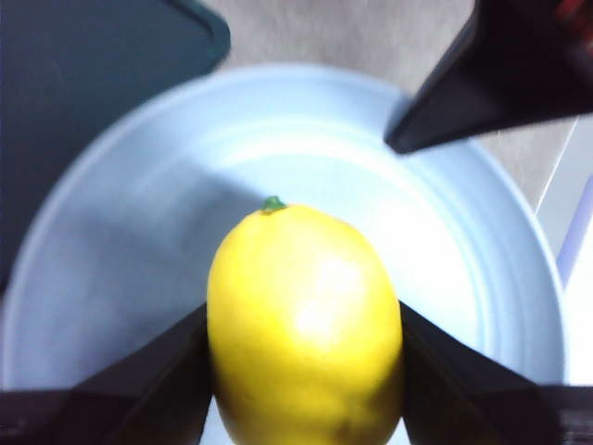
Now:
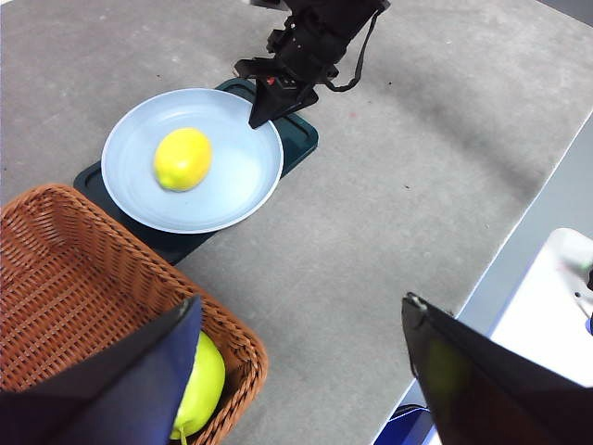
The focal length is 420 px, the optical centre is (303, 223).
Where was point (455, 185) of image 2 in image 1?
hidden
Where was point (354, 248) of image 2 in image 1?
hidden
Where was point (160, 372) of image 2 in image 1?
on the gripper
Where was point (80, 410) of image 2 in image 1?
on the gripper
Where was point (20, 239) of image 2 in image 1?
out of view
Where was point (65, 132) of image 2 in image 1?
out of view
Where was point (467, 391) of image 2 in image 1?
on the gripper
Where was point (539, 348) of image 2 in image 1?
out of view
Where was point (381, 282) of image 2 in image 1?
hidden
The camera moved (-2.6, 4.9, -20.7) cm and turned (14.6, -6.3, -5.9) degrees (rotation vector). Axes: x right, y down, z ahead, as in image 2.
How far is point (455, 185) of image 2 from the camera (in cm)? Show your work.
Same point in image 1: hidden, so can't triangulate
Depth ≈ 53.0 cm
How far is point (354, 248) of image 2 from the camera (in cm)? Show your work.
Same point in image 1: hidden, so can't triangulate
Depth ≈ 47.2 cm
